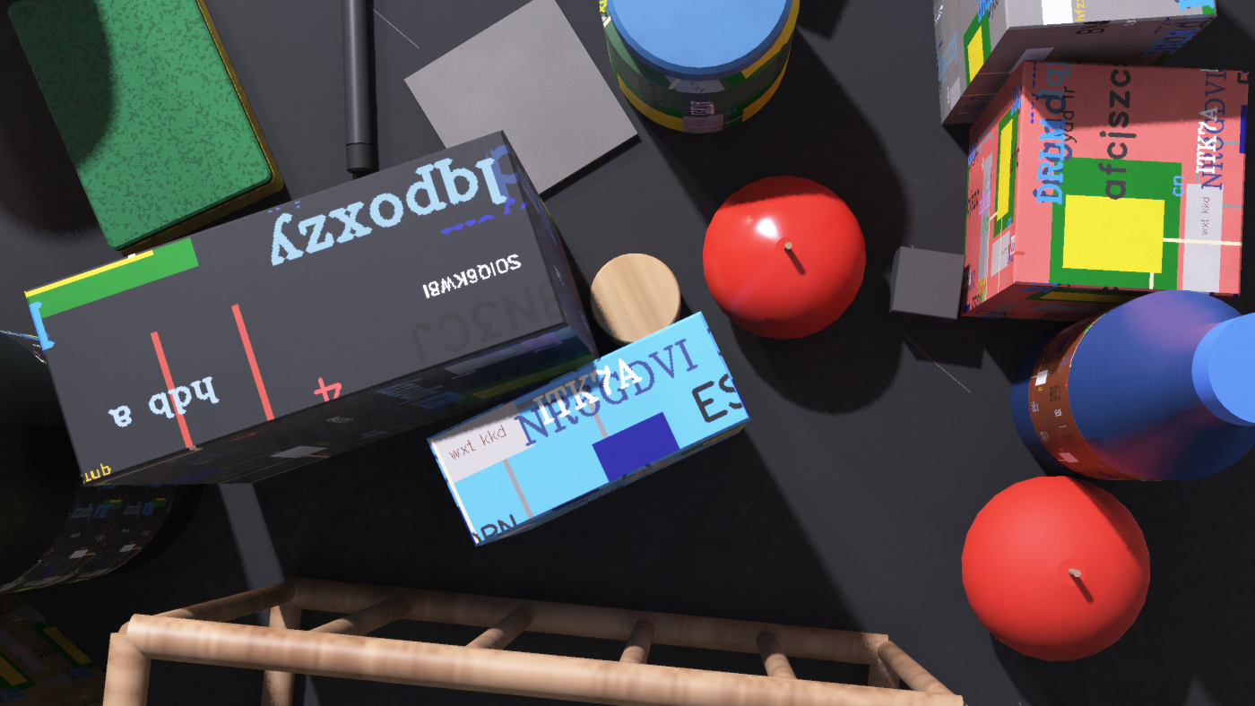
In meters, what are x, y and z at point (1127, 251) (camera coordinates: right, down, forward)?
(0.161, -0.033, 0.622)

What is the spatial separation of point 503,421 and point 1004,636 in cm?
23.3

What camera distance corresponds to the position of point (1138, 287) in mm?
621

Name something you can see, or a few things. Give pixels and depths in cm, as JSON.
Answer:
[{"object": "box", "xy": [315, 324], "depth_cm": 54.7}]

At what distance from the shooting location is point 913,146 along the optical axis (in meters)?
0.752

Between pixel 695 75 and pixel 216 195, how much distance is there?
0.199 metres

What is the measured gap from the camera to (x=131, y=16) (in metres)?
0.740

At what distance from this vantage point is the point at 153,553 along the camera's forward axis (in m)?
0.738

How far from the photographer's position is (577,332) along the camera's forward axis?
60.4 centimetres

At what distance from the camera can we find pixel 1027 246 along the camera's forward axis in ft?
2.044

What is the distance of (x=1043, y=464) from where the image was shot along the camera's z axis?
0.742 metres

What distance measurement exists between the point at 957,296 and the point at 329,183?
248mm

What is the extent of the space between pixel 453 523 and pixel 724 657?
4.60 inches

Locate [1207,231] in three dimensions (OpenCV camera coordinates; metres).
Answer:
(0.186, -0.039, 0.621)

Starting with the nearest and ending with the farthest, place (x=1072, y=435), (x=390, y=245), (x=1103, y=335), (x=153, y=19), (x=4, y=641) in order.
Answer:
(x=390, y=245)
(x=1103, y=335)
(x=1072, y=435)
(x=4, y=641)
(x=153, y=19)

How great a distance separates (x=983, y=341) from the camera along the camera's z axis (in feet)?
2.449

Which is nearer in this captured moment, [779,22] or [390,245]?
[390,245]

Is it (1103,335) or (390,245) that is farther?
(1103,335)
